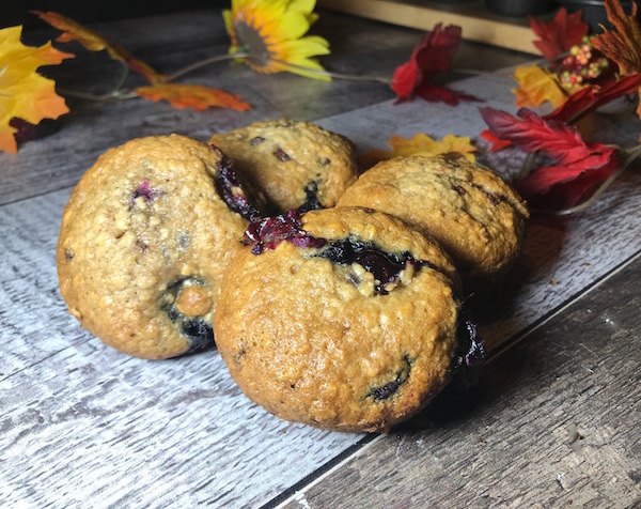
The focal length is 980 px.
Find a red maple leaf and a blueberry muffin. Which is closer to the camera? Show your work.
Red maple leaf: at (560, 149), depth ≈ 40.0 cm
Blueberry muffin: at (340, 319), depth ≈ 29.4 cm
Compare the depths: 29.4 < 40.0
Closer to the camera: blueberry muffin
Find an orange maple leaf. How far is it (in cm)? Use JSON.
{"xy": [96, 44], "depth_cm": 45.8}
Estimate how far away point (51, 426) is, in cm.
31.8
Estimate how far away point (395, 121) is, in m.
0.49
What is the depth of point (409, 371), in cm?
29.4
